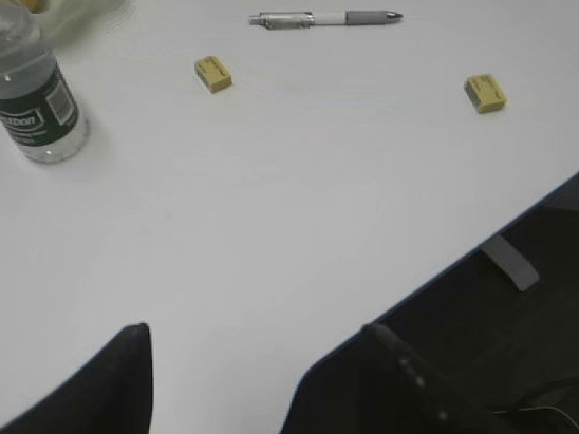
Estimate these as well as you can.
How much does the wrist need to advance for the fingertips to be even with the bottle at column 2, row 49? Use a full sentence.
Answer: The forward distance from the fingertips along the gripper's axis to the bottle at column 2, row 49 is 257 mm.
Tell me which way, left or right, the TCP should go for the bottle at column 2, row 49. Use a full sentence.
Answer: The side of the gripper that the bottle at column 2, row 49 is on is the left.
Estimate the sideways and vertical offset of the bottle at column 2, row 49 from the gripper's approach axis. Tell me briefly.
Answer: Move 159 mm to the left and 59 mm up.
